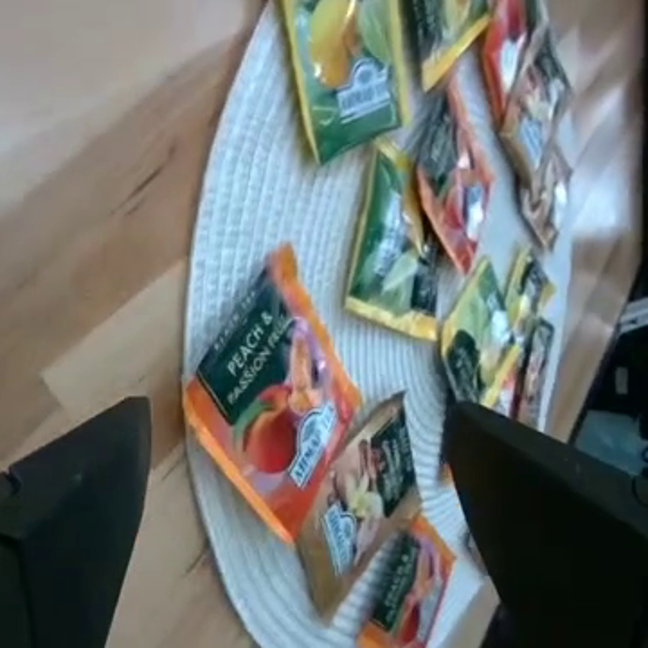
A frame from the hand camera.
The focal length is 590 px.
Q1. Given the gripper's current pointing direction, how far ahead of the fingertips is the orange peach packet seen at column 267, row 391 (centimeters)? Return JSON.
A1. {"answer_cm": 6.3}

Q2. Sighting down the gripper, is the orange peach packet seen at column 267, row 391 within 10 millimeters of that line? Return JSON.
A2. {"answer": false}

